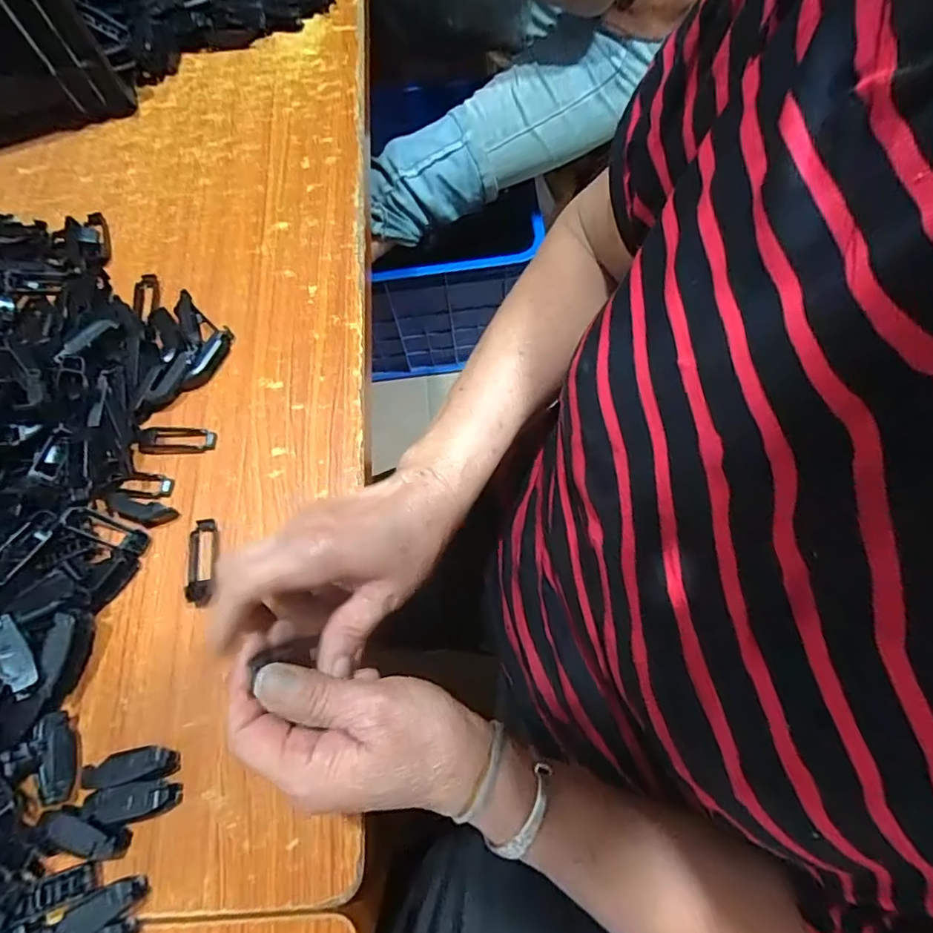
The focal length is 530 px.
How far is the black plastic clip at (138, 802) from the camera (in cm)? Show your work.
Endpoints: (82, 812), (182, 790)
True size ≈ 6.0 cm
Size in pixels = sqrt((182 - 82)^2 + (812 - 790)^2) = 102 px
Depth = focal length * true size / size in pixels = 530 * 6.0 / 102 = 31.2 cm
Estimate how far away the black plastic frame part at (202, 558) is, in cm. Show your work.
Endpoints: (206, 519), (198, 607)
True size ≈ 6.1 cm
Size in pixels = sqrt((206 - 198)^2 + (607 - 519)^2) = 88 px
Depth = focal length * true size / size in pixels = 530 * 6.1 / 88 = 36.7 cm
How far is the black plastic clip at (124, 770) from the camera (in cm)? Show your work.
Endpoints: (81, 775), (180, 757)
True size ≈ 6.0 cm
Size in pixels = sqrt((180 - 81)^2 + (775 - 757)^2) = 101 px
Depth = focal length * true size / size in pixels = 530 * 6.0 / 101 = 31.5 cm
